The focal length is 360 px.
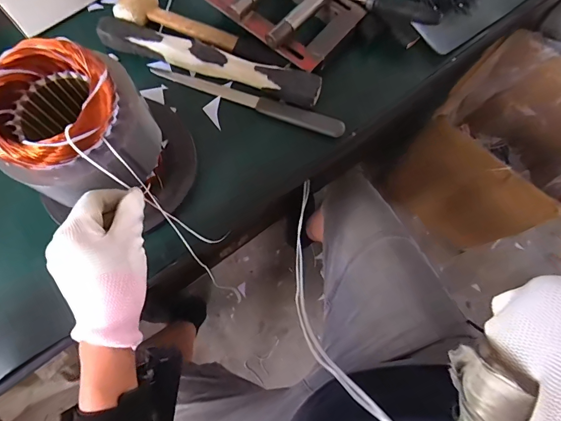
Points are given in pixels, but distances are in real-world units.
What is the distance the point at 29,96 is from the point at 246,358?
94.9 centimetres

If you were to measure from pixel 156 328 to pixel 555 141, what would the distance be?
1371 millimetres

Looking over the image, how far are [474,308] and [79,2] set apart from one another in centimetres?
125.9

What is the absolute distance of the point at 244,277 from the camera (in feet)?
3.855

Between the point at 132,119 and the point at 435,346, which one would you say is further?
the point at 435,346

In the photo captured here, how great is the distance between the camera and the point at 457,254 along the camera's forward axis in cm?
116.8

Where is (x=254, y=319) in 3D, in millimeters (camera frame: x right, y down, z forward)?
(-83, 349, 1147)

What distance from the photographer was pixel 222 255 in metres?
1.152

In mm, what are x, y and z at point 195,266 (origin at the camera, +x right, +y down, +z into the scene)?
(-265, 174, 1114)

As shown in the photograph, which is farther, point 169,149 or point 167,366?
point 169,149

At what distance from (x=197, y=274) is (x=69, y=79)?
82.9cm

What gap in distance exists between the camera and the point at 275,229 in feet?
3.921

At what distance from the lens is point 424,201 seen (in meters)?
1.137

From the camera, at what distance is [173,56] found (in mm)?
494

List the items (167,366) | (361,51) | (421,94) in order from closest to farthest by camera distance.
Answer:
(167,366) < (361,51) < (421,94)

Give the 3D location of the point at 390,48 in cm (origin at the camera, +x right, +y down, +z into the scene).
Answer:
(16.1, -23.8, 53.6)

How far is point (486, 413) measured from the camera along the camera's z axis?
0.121 metres

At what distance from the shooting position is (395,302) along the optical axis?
544mm

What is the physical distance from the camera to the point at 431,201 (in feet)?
3.663

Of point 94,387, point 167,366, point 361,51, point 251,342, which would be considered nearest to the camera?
point 94,387

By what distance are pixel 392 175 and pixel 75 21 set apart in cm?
92.3

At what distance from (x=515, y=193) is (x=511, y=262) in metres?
0.489

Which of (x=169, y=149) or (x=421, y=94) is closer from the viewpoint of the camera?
(x=169, y=149)
